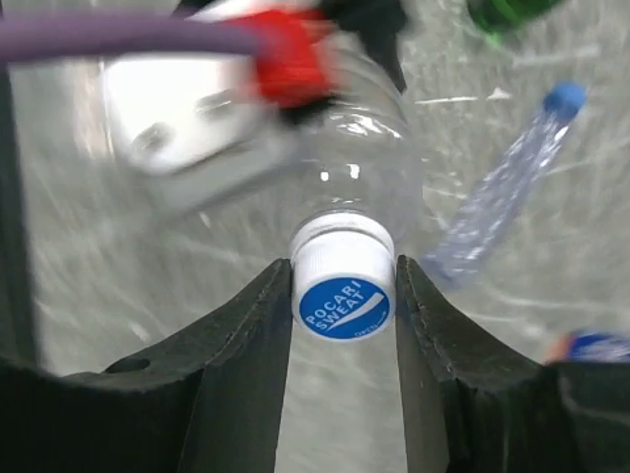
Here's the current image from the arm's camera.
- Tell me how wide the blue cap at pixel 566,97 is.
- 3.2 cm
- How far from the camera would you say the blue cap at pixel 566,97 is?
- 47.9 cm
